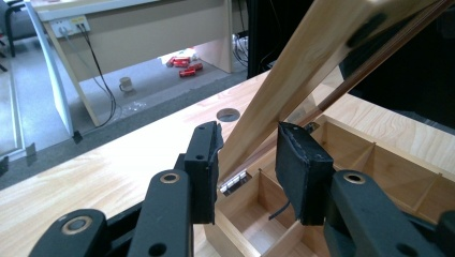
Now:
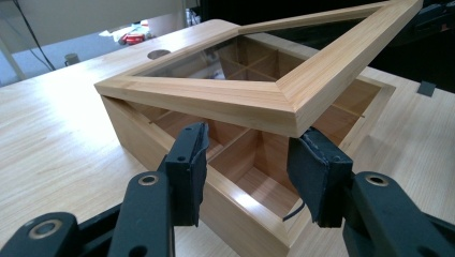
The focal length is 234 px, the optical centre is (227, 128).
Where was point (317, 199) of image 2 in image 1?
on the gripper
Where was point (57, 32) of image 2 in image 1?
[116, 61]
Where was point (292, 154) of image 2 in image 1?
on the gripper
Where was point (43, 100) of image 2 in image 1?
[125, 170]
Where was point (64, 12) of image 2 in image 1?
[124, 43]
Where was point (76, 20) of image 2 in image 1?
[133, 50]
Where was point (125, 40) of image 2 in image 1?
[172, 62]
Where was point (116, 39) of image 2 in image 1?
[164, 61]
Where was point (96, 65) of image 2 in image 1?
[168, 127]
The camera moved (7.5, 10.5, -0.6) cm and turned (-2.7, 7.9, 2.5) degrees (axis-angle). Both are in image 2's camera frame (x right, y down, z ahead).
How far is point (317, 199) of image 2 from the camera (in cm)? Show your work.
In image 1: it moves with the camera, so can't triangulate
Depth ≈ 7.5 cm
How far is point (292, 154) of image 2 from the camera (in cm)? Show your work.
In image 1: it moves with the camera, so can't triangulate
Depth ≈ 9.0 cm
